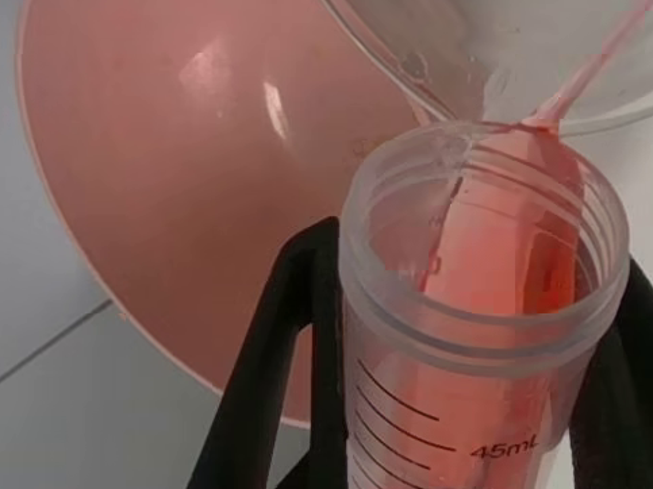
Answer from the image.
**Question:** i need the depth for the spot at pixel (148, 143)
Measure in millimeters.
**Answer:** 291 mm.

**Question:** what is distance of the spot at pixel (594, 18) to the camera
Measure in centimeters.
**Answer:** 22.6 cm.

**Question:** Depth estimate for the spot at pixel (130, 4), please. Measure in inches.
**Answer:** 10.0 in.

